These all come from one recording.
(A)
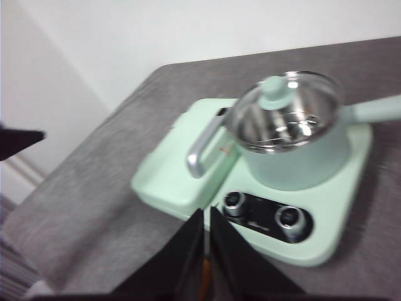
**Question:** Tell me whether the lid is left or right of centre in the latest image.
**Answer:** right

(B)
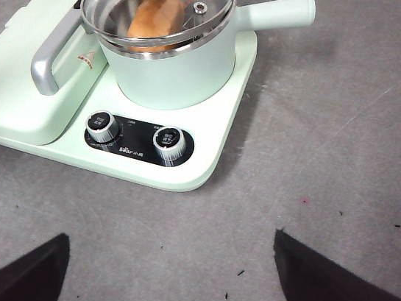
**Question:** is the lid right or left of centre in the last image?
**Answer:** left

